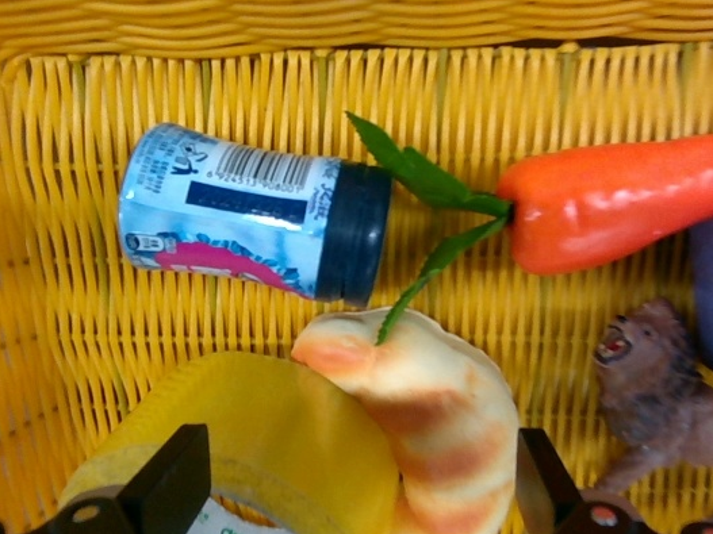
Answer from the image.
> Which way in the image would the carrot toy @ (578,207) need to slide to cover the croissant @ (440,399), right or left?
left
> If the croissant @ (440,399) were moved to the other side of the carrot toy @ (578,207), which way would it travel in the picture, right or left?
right
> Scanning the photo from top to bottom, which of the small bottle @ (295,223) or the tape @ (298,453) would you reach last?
the tape
